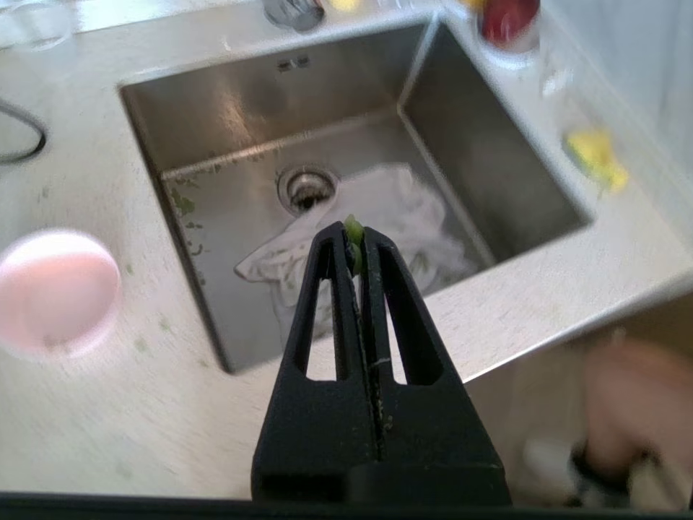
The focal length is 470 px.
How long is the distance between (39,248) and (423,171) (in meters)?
0.662

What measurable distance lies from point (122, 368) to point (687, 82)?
73.7 cm

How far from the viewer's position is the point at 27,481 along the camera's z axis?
385 mm

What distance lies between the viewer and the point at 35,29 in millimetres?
570

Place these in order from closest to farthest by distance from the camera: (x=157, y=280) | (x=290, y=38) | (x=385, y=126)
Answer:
(x=157, y=280)
(x=290, y=38)
(x=385, y=126)

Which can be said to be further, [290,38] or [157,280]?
[290,38]

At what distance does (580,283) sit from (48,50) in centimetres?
74.5

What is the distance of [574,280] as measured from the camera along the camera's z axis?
0.578 m

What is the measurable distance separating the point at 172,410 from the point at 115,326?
10.6 cm

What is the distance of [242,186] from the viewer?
825 mm

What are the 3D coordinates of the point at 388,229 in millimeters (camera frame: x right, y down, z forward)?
(71, -54, 819)

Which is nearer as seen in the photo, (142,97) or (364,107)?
(142,97)

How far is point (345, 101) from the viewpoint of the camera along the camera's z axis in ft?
2.824

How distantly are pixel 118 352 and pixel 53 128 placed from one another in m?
0.307

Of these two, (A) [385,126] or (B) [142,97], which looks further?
(A) [385,126]

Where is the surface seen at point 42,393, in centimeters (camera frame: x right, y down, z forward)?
(-28.9, 12.7, 41.9)

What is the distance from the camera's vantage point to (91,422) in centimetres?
41.6

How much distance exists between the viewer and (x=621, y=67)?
0.670 m

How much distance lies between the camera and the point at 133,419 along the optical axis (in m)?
0.425

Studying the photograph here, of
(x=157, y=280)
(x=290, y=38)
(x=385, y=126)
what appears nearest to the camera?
(x=157, y=280)

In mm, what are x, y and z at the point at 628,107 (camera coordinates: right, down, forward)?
(389, -211, 673)

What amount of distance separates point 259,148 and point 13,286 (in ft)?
1.660

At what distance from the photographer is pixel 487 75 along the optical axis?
0.719 m
